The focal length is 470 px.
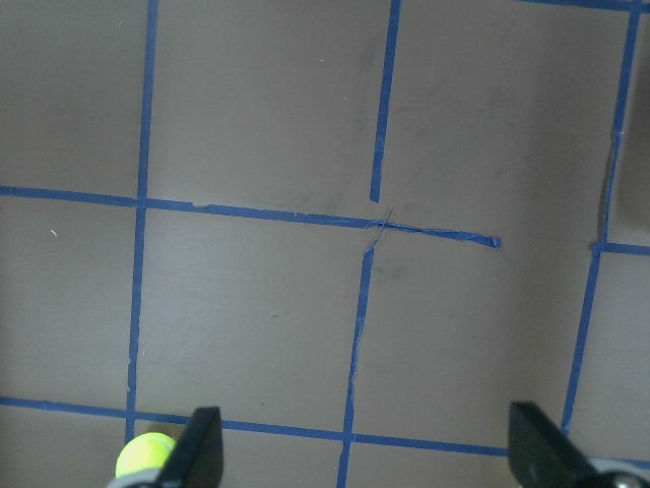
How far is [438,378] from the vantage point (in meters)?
0.513

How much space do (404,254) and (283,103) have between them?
0.200 meters

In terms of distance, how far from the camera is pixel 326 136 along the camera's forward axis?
1.588 ft

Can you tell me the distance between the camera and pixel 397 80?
47.6cm

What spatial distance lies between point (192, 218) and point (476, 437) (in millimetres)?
391

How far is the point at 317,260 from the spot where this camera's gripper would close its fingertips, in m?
0.343

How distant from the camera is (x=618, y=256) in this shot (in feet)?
1.616

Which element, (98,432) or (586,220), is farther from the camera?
(98,432)

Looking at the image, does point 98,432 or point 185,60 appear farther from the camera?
point 98,432

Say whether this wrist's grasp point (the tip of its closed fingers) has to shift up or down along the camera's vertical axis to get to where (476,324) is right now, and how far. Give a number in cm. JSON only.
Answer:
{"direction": "down", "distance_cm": 2.7}

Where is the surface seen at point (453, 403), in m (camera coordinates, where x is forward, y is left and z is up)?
(0.516, -0.139, -0.172)

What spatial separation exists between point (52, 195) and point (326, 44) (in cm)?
32.7

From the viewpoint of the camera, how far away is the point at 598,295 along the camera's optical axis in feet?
1.634

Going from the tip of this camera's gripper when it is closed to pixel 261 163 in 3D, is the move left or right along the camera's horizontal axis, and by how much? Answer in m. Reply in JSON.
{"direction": "left", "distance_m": 0.079}

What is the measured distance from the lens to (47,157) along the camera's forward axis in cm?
49.3

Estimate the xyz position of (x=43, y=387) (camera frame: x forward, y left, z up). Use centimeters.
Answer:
(52.5, 31.6, -15.9)

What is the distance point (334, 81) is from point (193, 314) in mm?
286

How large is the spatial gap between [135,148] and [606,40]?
19.26 inches

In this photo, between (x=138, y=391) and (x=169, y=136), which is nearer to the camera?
(x=169, y=136)

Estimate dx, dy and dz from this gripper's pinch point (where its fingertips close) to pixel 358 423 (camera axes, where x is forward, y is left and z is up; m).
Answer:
(0.361, -0.023, -0.139)

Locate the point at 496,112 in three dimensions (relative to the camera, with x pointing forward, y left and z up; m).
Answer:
(0.477, -0.172, 0.135)

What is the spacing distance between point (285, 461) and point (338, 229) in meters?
0.267

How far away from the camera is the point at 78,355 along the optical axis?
0.519 metres

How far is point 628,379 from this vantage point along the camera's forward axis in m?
0.509

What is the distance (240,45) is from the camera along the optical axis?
18.70 inches
